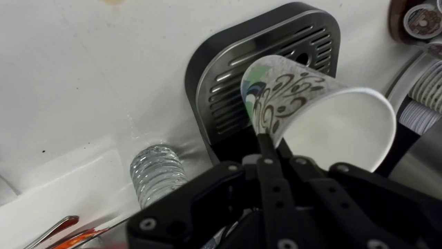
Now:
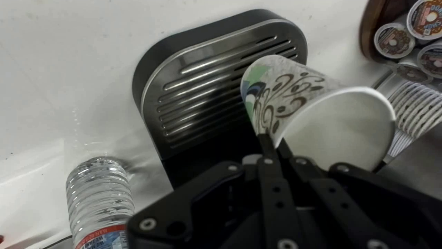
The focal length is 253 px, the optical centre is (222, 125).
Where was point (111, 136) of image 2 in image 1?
[166, 126]
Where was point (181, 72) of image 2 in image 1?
[231, 64]
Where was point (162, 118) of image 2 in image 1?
[212, 106]
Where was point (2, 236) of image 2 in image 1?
[77, 217]
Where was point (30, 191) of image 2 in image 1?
[101, 177]
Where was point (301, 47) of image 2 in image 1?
[335, 34]
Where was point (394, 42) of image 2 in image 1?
[424, 22]
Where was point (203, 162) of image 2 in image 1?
[248, 145]
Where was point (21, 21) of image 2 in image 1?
[102, 30]
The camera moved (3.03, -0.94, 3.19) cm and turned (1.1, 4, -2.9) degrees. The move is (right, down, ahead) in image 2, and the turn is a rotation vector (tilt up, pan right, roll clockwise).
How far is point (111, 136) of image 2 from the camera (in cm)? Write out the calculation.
In image 1: (166, 126)
Lens distortion: small
With the camera's turn undone = (166, 126) rotated by (-1.1, -4, 2.9) degrees = (147, 128)
Parallax in x = 147 - 111 = 36 px
Pixels from centre = 147 - 222 = -75 px
Depth = (focal length × move right - pixels from centre × move ahead) / parallax = (253 × 3.03 - (-75) × 3.19) / 36 = (766.59 - (-239.25)) / 36 = 1005.84 / 36 = 27.9 cm
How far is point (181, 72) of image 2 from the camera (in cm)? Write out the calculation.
In image 1: (231, 64)
Lens distortion: small
With the camera's turn undone = (231, 64) rotated by (-1.1, -4, 2.9) degrees = (216, 69)
Parallax in x = 216 - 181 = 35 px
Pixels from centre = 216 - 222 = -6 px
Depth = (focal length × move right - pixels from centre × move ahead) / parallax = (253 × 3.03 - (-6) × 3.19) / 35 = (766.59 - (-19.14)) / 35 = 785.73 / 35 = 22.4 cm
